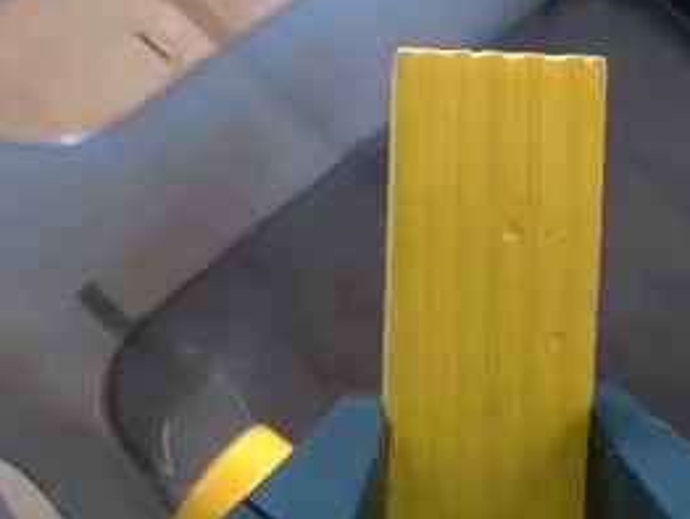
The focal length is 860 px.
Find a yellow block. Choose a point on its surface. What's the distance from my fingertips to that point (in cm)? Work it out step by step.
Where the fingertips would meet: pixel (473, 426), depth ≈ 10.9 cm
Yellow block: pixel (496, 148), depth ≈ 9.5 cm
Ahead = object depth − fingertip depth = 9.5 − 10.9 = -1.4 cm
Right of the fingertips ≈ 0.1 cm
Down from the fingertips ≈ -3.3 cm
Distance = √(ahead² + right² + down²) = √((-1.4)² + 0.1² + (-3.3)²) = 3.6 cm
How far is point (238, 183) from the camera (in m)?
0.197
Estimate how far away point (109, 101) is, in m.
0.230
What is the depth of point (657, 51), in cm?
23.3
